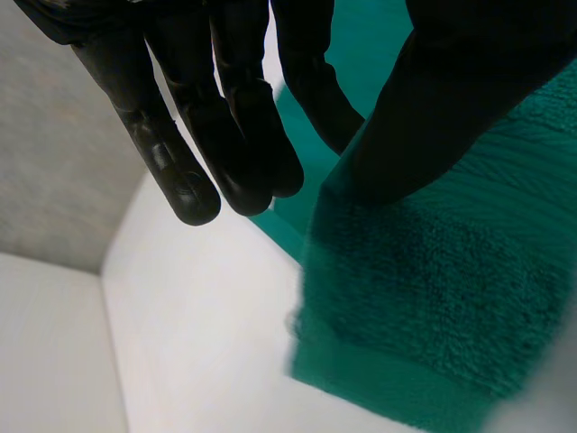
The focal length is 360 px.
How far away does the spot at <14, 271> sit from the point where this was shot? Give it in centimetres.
Around 55.6 centimetres.

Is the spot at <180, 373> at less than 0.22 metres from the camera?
No.

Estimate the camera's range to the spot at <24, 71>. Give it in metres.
Around 0.529 metres.

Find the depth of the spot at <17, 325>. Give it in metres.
Around 0.461 metres.

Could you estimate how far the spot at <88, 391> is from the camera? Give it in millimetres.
Around 427 millimetres.

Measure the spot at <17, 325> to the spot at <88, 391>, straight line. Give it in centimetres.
Around 13.7 centimetres.

